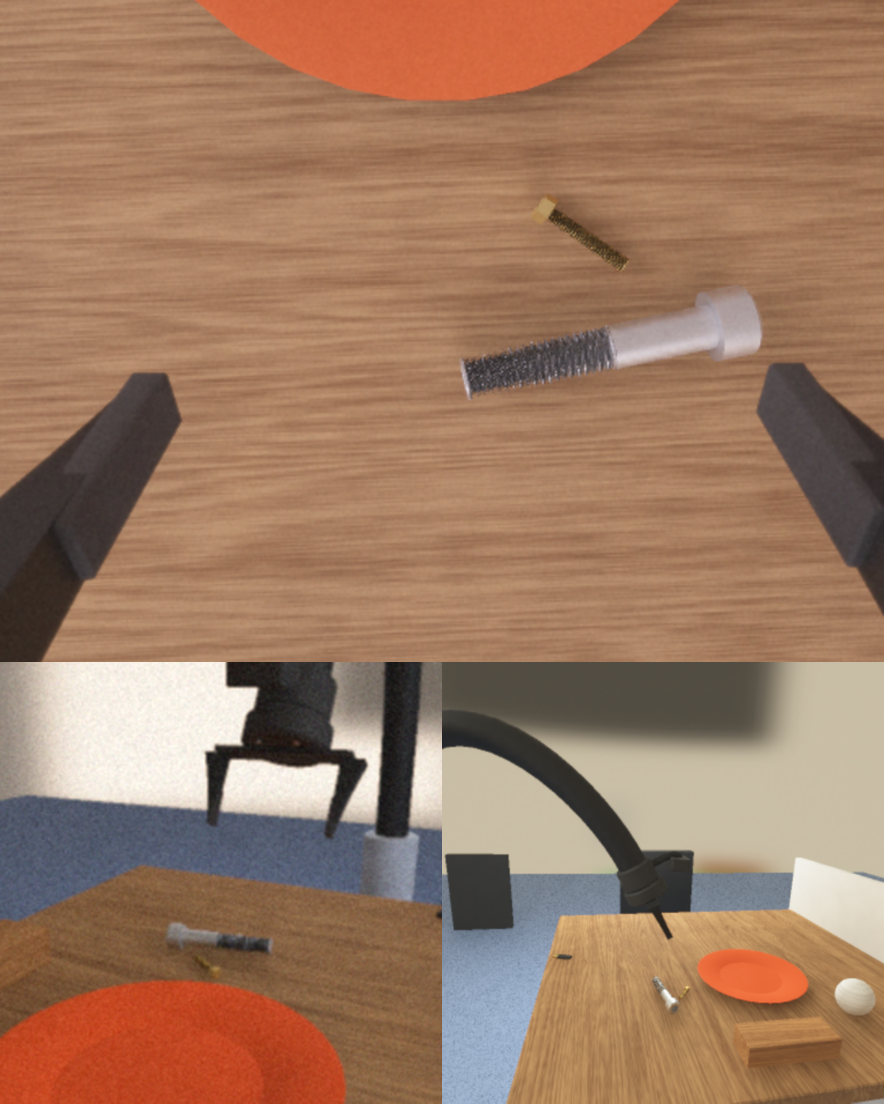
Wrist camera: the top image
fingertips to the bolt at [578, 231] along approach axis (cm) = 12.4
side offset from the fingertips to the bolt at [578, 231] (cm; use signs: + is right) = 4.0
